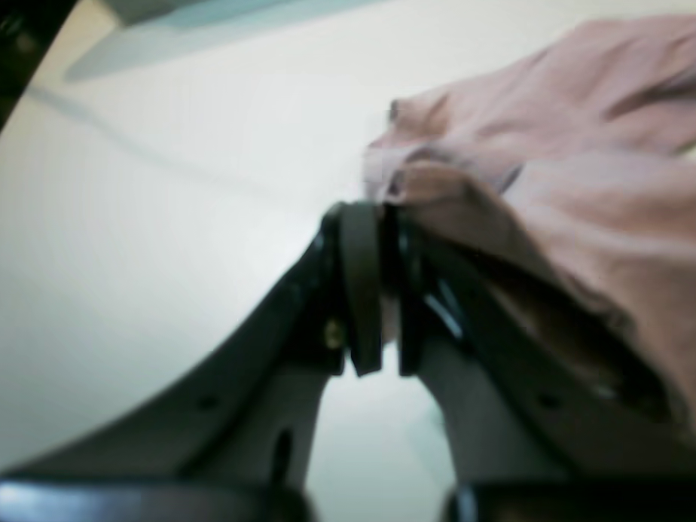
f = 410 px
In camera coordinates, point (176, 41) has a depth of 57 cm.
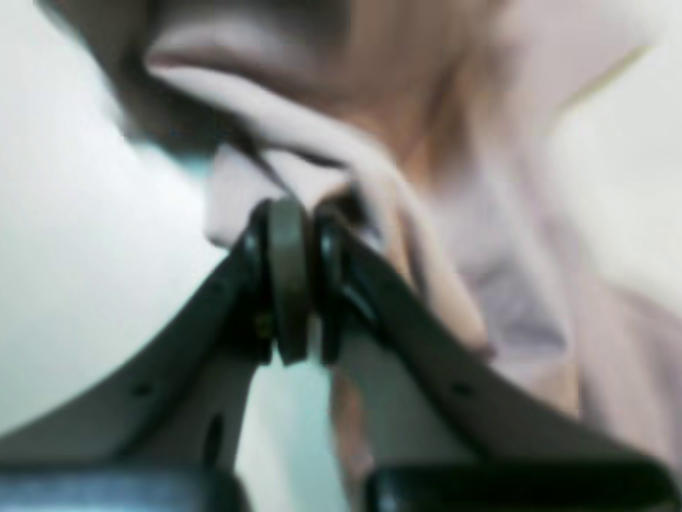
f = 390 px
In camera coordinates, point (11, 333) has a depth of 15 cm.
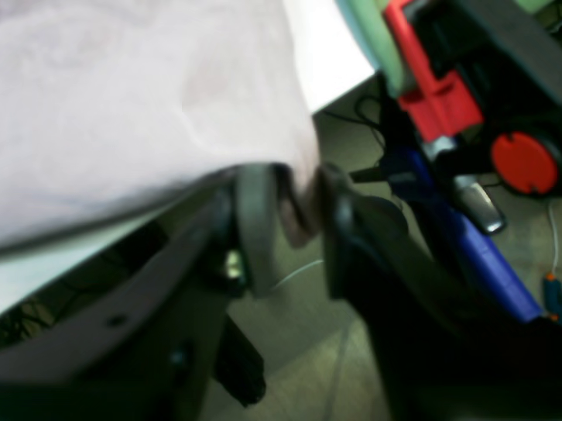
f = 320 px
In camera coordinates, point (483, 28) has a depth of 9 cm.
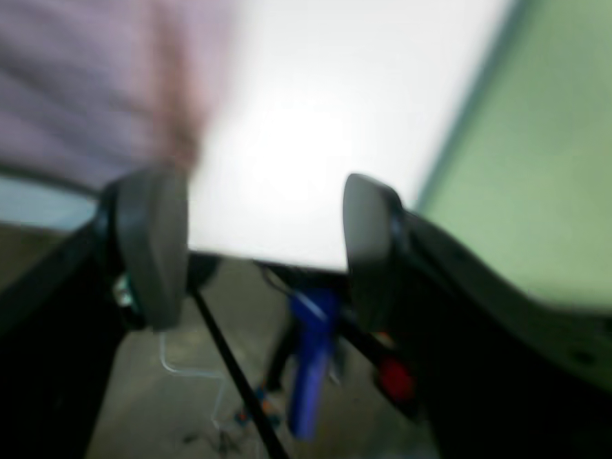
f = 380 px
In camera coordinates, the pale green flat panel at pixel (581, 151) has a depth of 28 cm.
